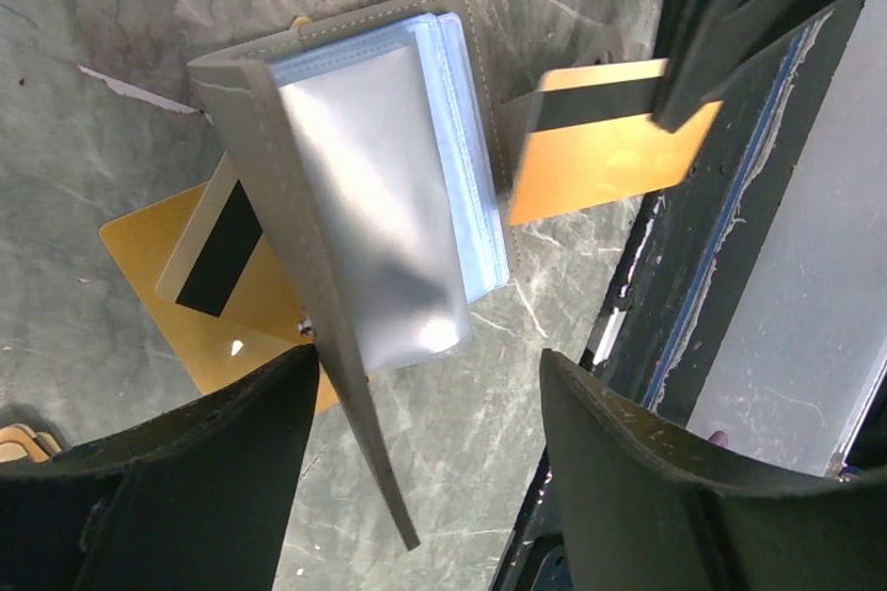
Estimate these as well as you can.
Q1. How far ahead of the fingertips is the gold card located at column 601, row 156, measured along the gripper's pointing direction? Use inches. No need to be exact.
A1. 3in

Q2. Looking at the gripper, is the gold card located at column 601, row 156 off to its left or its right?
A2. Right

